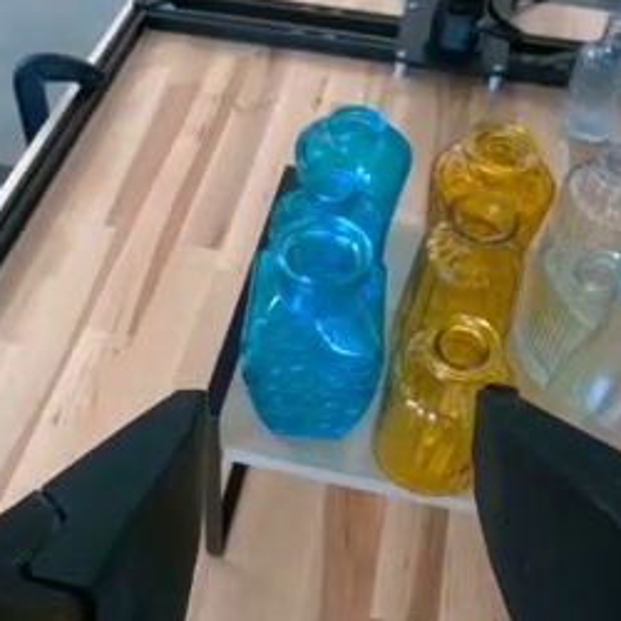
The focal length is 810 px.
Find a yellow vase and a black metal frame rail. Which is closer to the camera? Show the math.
Yellow vase: at (450, 363), depth ≈ 39.9 cm
Black metal frame rail: at (180, 8), depth ≈ 97.6 cm
Comparison: 39.9 < 97.6
Closer to the camera: yellow vase
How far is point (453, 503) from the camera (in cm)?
42.0
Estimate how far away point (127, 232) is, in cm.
74.6
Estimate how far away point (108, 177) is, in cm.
79.5
